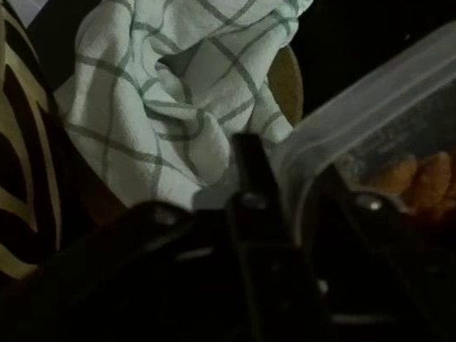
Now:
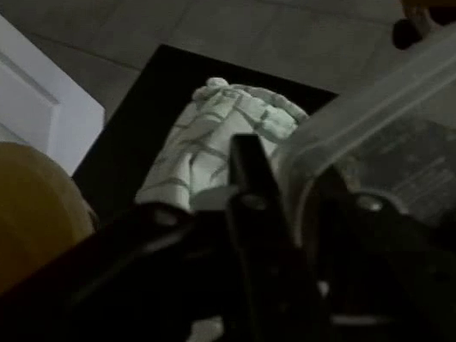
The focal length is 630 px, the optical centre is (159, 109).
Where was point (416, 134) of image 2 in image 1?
moved
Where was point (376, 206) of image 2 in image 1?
on the gripper
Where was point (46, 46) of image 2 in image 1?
out of view
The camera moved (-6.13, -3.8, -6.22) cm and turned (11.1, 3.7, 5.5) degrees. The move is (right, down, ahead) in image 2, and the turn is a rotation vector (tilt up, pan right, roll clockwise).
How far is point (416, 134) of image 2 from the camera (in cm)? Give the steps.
Same point in image 1: it moved, so can't triangulate
Depth ≈ 16.7 cm
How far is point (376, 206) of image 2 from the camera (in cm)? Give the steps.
Same point in image 1: it moves with the camera, so can't triangulate
Depth ≈ 12.6 cm
